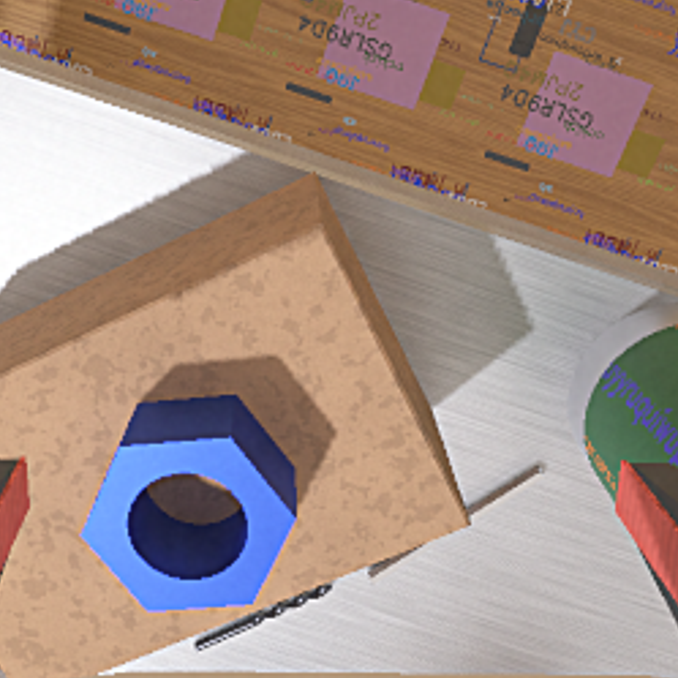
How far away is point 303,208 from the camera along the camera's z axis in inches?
7.83

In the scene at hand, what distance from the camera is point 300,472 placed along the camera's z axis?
0.20 m

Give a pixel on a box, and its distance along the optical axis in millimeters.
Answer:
(175, 341), 187 millimeters

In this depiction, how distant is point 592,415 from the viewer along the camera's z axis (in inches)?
9.57

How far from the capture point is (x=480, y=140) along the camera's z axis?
1116 millimetres

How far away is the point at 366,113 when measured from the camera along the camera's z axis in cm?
109.5

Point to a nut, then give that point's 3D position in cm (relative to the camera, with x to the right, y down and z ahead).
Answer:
(175, 545), at (-3.6, 4.5, 19.4)

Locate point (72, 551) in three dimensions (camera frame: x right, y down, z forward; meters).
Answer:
(-0.063, 0.049, 0.205)

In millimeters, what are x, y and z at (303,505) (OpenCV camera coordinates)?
(-9, 37, 203)

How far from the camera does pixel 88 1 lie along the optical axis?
1.02 metres

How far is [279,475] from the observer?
0.19 m

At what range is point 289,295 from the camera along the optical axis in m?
0.18
